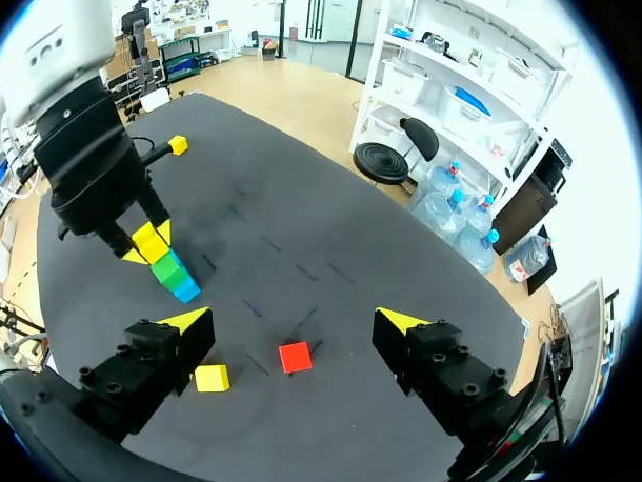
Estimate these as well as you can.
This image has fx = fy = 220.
Q1. Which of these is closer to the viewer: the spot at pixel x=341, y=176 or the loose red cube located at x=295, y=357?
A1. The loose red cube located at x=295, y=357.

Q2. Which of these is closer to the viewer: the spot at pixel x=395, y=175 or the spot at pixel x=175, y=109?
A2. The spot at pixel x=175, y=109.

Q3. Which of these is closer to the viewer: the spot at pixel x=179, y=88 or the spot at pixel x=198, y=248?
A3. The spot at pixel x=198, y=248.

Q4. Which of these is closer to the viewer: the spot at pixel x=346, y=298 or the spot at pixel x=206, y=124?
A4. The spot at pixel x=346, y=298.

